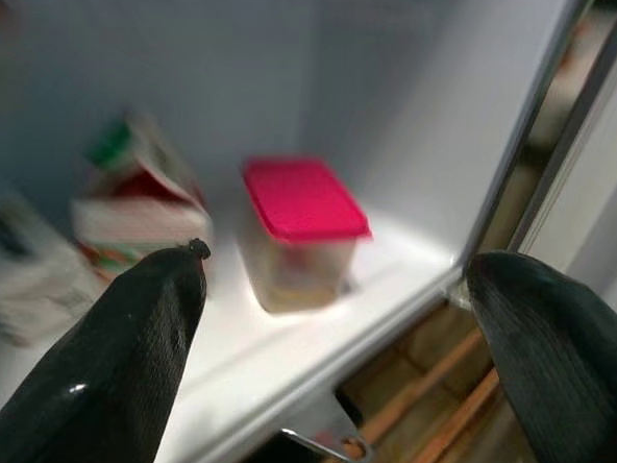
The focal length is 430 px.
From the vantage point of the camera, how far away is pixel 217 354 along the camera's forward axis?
0.236 metres

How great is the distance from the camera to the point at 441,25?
29.3cm

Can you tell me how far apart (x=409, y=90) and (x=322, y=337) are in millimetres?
197

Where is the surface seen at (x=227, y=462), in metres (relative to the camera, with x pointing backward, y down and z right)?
(-0.200, 0.109, -0.038)

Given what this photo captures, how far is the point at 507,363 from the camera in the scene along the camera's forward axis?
0.278ft

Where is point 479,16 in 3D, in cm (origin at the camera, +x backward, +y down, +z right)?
(-27.6, -14.1, 11.2)

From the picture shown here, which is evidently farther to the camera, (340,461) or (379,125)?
(379,125)

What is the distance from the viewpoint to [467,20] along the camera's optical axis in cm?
28.1

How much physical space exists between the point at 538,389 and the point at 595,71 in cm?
24.6

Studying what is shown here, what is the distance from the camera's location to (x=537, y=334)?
0.074 meters

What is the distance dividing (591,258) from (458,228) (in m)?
0.098

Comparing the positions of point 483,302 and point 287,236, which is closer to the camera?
point 483,302

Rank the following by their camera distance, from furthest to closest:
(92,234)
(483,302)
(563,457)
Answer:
(92,234)
(483,302)
(563,457)

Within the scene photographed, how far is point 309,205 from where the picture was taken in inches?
10.11

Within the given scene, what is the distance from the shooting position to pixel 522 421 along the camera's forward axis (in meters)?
0.079

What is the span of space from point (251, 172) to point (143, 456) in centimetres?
22.2

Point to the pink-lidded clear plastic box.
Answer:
(301, 230)

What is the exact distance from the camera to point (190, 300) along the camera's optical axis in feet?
0.286
